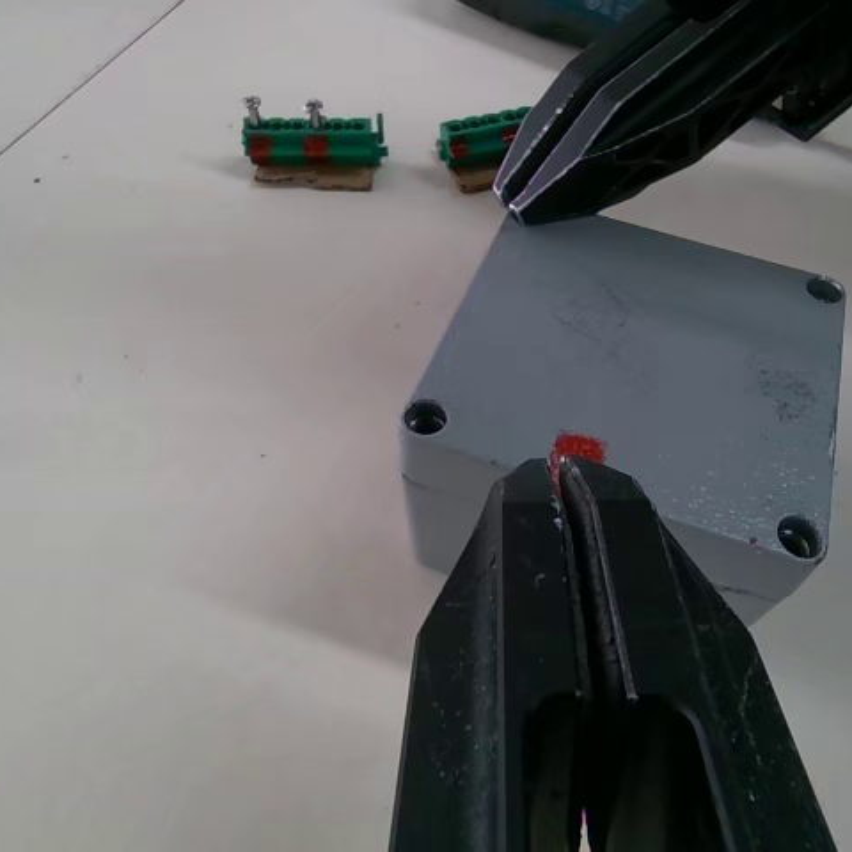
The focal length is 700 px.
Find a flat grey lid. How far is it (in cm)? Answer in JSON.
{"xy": [648, 355], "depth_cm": 13.6}
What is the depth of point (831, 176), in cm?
26.5
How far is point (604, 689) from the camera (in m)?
0.06
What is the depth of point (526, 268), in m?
0.15
